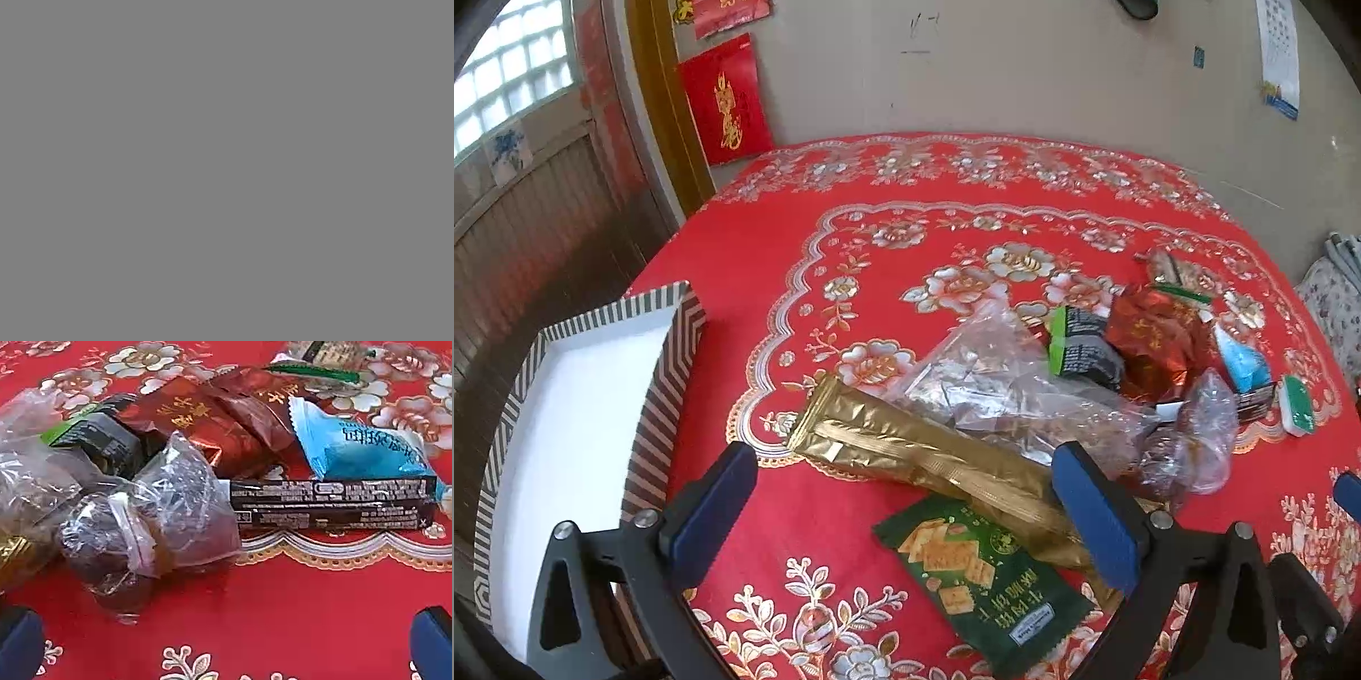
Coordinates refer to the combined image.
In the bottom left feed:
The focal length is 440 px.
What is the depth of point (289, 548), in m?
0.204
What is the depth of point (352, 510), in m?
0.199
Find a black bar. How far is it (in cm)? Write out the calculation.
Location: (332, 502)
Opposite edges: (333, 480), (335, 532)
Apparent span = sqrt((335 - 333)^2 + (532 - 480)^2) = 52 px
Actual span: about 2.5 cm
Distance from the camera = focal length * actual span / apparent span = 440 * 2.5 / 52 = 21.2 cm
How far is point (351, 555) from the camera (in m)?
0.198
